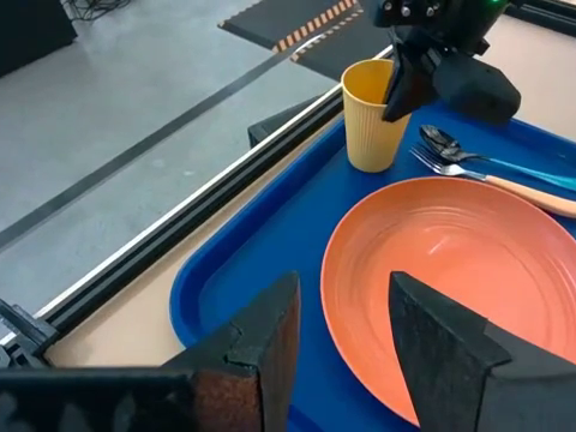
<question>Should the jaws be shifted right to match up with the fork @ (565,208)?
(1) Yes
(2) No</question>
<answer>(1)</answer>
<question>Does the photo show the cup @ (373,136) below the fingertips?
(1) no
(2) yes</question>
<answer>(1)</answer>
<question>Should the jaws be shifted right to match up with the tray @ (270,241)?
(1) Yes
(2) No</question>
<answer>(2)</answer>
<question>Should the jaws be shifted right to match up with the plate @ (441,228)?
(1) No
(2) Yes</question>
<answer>(2)</answer>
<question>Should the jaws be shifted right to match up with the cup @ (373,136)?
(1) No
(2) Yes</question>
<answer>(2)</answer>
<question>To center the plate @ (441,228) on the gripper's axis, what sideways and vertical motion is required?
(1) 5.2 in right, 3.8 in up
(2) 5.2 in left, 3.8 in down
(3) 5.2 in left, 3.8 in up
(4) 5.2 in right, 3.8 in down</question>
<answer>(4)</answer>
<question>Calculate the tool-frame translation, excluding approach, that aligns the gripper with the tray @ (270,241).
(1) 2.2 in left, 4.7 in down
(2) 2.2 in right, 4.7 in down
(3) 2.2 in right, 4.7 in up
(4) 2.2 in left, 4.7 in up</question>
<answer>(1)</answer>
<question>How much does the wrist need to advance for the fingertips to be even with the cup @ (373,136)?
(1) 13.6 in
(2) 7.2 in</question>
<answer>(1)</answer>
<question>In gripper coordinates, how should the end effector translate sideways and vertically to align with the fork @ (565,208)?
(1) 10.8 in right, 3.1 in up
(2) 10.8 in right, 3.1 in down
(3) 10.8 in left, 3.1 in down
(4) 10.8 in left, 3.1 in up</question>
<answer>(2)</answer>
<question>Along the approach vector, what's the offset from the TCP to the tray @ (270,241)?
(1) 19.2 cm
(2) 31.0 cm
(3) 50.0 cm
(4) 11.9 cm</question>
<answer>(2)</answer>
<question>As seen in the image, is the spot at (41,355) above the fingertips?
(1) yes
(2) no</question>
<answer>(2)</answer>
